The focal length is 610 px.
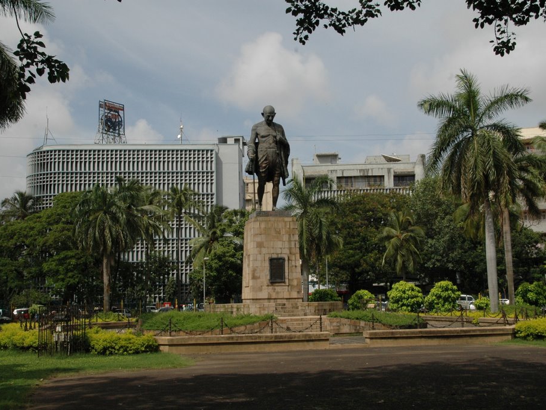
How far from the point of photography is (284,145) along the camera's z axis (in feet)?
79.7

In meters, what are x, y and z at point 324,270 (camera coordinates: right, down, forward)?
(5.34, 6.82, 63.71)

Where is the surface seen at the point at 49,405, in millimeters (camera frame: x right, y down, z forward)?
(-3371, 3013, 9178)

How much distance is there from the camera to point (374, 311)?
971 inches

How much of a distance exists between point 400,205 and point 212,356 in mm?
49978

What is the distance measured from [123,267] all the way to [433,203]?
32.9m

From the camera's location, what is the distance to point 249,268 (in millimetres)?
23367

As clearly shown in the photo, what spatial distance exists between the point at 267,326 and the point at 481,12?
41.0ft

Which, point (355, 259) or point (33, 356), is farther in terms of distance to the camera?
point (355, 259)

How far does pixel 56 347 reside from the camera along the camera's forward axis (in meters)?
16.3

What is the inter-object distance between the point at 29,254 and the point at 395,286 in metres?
38.5

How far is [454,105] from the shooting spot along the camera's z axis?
92.8 ft

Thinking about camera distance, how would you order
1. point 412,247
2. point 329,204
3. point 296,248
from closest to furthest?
point 296,248 < point 329,204 < point 412,247

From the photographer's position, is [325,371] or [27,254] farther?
[27,254]

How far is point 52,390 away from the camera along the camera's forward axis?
35.0 ft

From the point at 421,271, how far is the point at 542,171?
29.8m

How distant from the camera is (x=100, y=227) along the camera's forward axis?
1718 inches

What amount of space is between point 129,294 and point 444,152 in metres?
50.7

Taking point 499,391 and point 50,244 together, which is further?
point 50,244

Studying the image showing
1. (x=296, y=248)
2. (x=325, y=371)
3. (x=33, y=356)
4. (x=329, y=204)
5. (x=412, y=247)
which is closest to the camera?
(x=325, y=371)

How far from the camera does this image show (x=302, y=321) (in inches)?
831

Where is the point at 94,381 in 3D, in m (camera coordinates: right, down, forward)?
(-3.43, 3.38, 11.72)

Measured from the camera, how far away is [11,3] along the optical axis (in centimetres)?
2087
